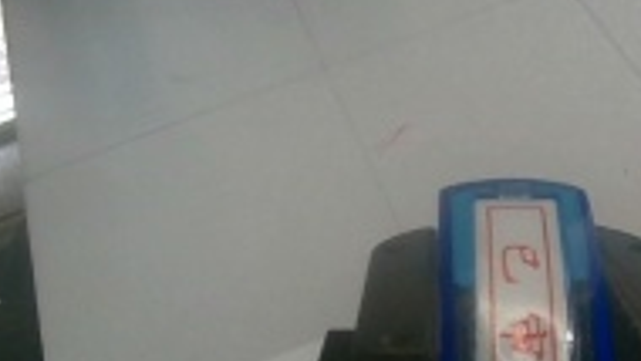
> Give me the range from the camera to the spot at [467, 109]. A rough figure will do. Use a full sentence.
Along the camera's viewing axis, the spot at [467, 109] is 24 cm out.
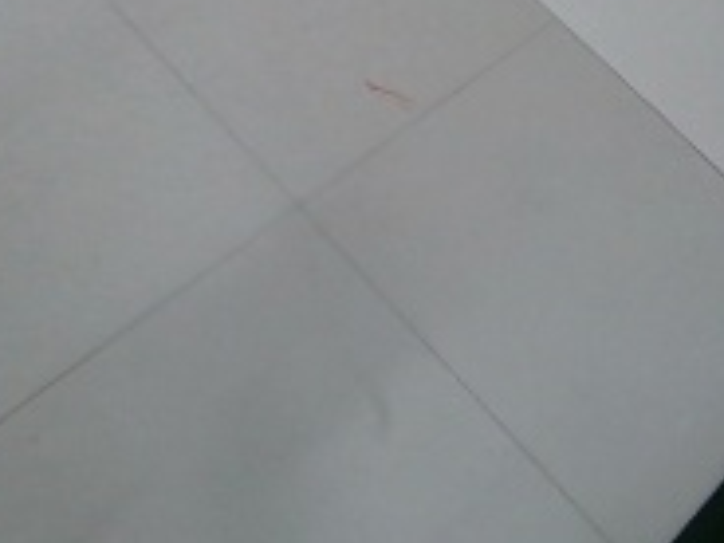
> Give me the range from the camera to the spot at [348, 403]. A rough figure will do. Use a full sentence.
Along the camera's viewing axis, the spot at [348, 403] is 18 cm out.
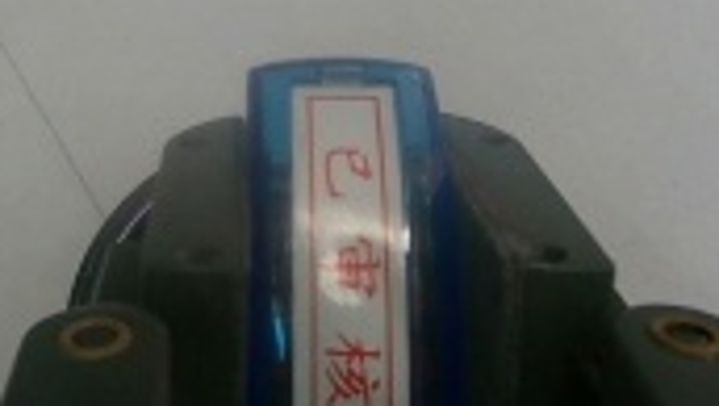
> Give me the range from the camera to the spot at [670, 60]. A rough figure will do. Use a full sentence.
Along the camera's viewing axis, the spot at [670, 60] is 18 cm out.
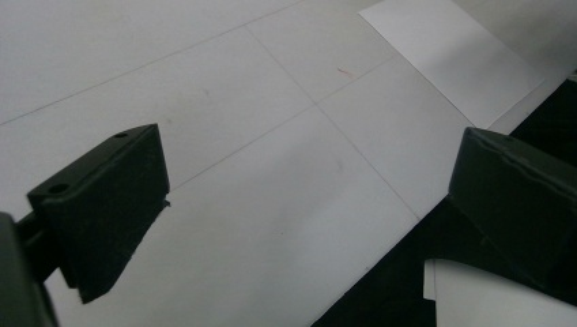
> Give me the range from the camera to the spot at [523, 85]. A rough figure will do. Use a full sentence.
Along the camera's viewing axis, the spot at [523, 85] is 26 cm out.
